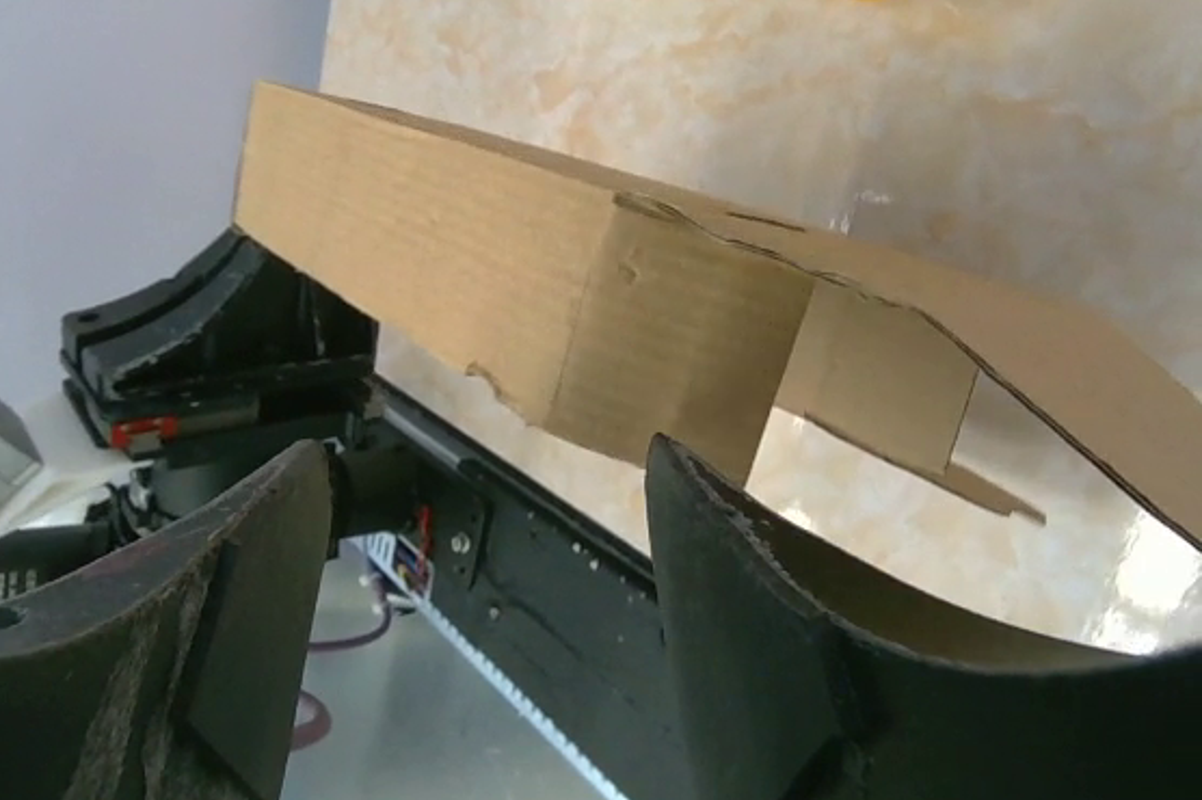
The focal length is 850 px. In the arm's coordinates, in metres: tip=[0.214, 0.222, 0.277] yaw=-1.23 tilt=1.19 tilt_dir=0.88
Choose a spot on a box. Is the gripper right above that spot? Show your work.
Box: at (628, 308)
Spot straight below the gripper: (591, 446)
Gap right in the picture ≈ 0.008 m
Gap up in the picture ≈ 0.027 m
Picture right, in the arm's axes = (cos(yaw), sin(yaw)) = (cos(-1.23), sin(-1.23)) = (0.334, -0.942)
Picture up, in the arm's axes = (-sin(yaw), cos(yaw)) = (0.942, 0.334)
Move = gap right × picture right + gap up × picture up = 0.008 × (0.334, -0.942) + 0.027 × (0.942, 0.334) = (0.028, 0.001) m
Goal = tip + move = (0.214, 0.222) + (0.028, 0.001) = (0.242, 0.223) m
Distance to move = √(0.028² + 0.001²) = 0.028 m
Lined up (within 0.02 m)? 0.028 ≥ 0.02, so no
